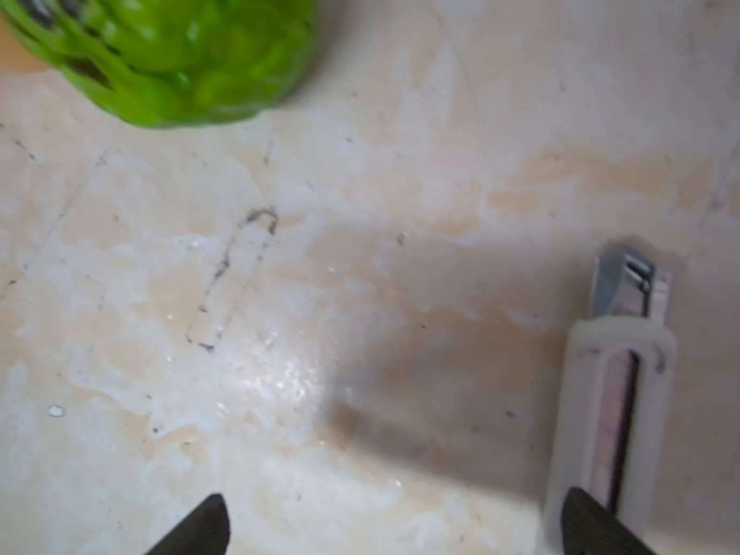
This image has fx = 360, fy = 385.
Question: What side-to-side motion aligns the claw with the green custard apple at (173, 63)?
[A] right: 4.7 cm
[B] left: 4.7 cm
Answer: [B]

